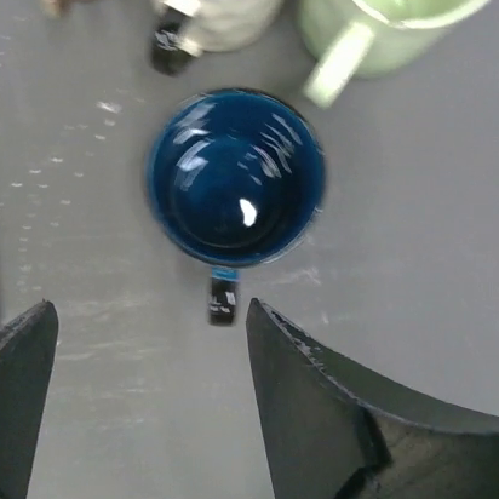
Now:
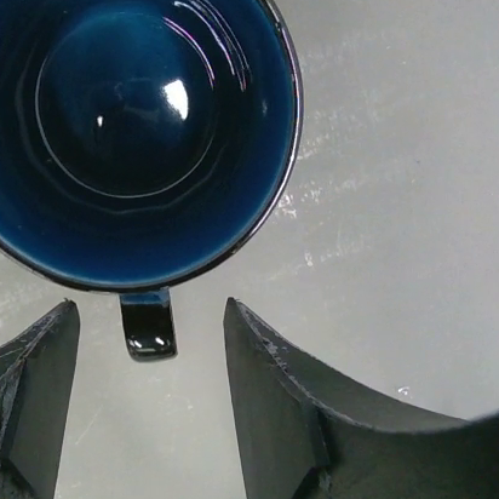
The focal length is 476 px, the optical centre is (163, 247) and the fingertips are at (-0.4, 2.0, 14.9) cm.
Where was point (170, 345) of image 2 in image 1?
[231, 313]
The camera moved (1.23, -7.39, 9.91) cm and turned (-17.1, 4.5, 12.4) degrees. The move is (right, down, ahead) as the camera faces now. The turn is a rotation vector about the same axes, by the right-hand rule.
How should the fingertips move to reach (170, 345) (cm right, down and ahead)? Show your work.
In image 1: (231, 313)
Lens distortion: small
With the camera's turn undone = (231, 313) rotated by (17.1, -4.5, -12.4) degrees = (191, 159)
Shift in y = 159 - 345 = -186 px
Pixels from centre = 159 - 247 = -88 px
Depth = (focal length * move down - pixels from centre * move ahead) / shift = (476 * (-7.39) - (-88) * 9.91) / (-186) = (-3517.64 - (-872.08)) / (-186) = -2645.56 / (-186) = 14.2 cm
Right of the camera = (x - centre x) * depth / focal length = (170 - 163) * 14.2 / 476 = 0.2 cm
Down from the camera = (y - centre y) * depth / focal length = (345 - 247) * 14.2 / 476 = 2.9 cm
From the fingertips = (right, down, depth) - fingertips = (0.2, 2.9, 14.2) - (-0.4, 2.0, 14.9) = (0.6, 0.9, -0.7) cm
If I closed now, would that point be between the fingertips? yes
